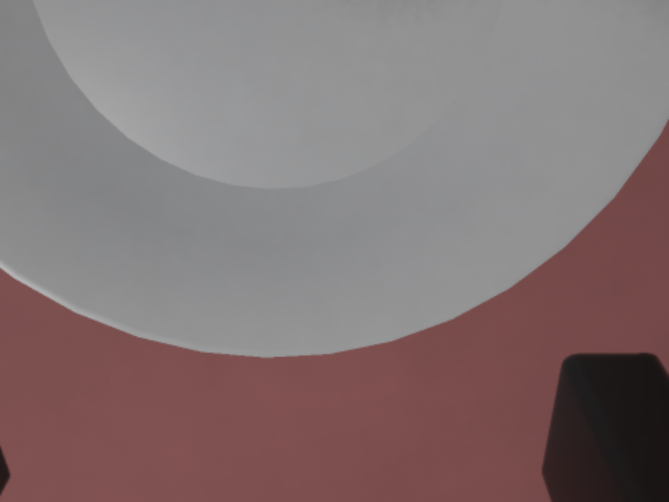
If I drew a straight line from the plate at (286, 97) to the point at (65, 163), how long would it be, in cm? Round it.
roughly 7 cm
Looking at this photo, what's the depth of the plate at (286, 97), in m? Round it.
roughly 0.20 m
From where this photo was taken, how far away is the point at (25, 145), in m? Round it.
roughly 0.20 m
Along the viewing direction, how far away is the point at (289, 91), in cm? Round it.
roughly 20 cm
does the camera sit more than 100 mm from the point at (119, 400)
yes
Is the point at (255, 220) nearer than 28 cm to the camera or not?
yes
